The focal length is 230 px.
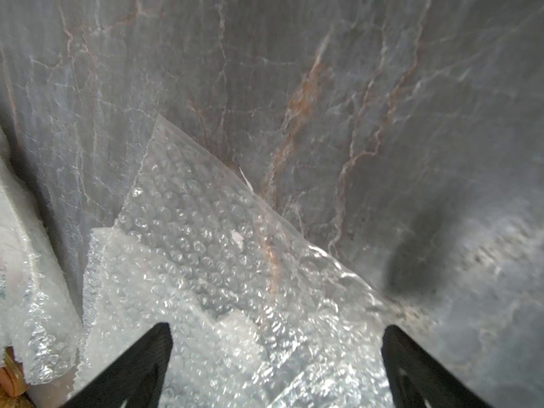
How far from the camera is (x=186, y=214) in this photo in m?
0.147

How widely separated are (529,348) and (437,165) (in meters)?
0.076

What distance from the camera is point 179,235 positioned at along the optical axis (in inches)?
6.11

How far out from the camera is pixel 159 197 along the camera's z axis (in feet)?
0.504

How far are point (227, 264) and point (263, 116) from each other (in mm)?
85

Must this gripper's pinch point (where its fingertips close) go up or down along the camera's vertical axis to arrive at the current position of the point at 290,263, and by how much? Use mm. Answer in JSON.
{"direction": "up", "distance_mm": 21}

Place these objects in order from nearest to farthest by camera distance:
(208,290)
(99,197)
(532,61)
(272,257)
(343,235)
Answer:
(532,61) → (343,235) → (272,257) → (208,290) → (99,197)

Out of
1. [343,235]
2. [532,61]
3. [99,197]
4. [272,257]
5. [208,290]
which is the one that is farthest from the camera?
[99,197]

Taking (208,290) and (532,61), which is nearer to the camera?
(532,61)

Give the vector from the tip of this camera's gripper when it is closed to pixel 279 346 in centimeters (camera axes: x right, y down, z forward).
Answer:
(0.0, 3.2, 4.6)

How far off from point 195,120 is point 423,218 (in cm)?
11.8

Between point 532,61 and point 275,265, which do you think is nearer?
point 532,61

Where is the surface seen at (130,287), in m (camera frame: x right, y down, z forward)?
(-0.120, 0.066, 0.200)

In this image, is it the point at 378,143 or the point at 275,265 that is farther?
the point at 275,265

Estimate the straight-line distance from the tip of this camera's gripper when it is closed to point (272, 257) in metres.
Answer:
0.040

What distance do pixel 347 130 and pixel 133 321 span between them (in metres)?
0.236

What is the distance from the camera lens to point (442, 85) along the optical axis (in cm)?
7.7

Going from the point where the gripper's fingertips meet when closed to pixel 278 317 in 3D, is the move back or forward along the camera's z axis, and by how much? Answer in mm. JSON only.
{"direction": "forward", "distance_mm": 40}

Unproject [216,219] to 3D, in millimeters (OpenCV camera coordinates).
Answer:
(-33, 8, 137)

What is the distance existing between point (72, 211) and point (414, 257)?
0.868 ft

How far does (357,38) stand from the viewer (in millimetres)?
84

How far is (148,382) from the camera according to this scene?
8.2cm

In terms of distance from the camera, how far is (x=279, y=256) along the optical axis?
0.408 feet

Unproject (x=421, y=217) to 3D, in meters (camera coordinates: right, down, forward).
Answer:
(0.061, 0.005, 0.089)

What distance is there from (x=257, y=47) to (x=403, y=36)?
0.058 m

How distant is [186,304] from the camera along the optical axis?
0.171 m

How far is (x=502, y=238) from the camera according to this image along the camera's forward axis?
79mm
